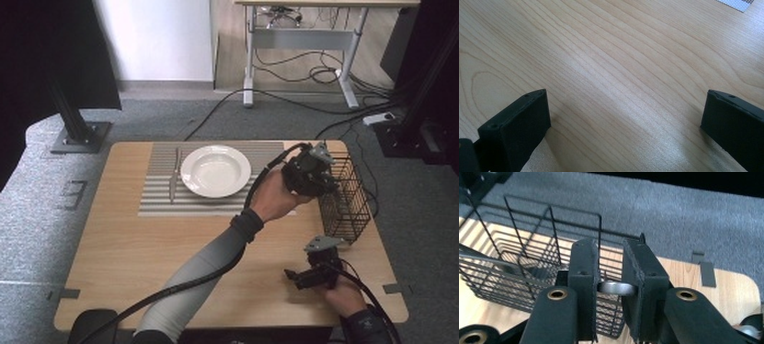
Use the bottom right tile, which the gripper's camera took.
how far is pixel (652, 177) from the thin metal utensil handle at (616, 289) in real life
1.22 meters.
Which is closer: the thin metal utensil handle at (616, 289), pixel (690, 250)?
The thin metal utensil handle at (616, 289).
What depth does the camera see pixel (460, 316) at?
0.32 meters.
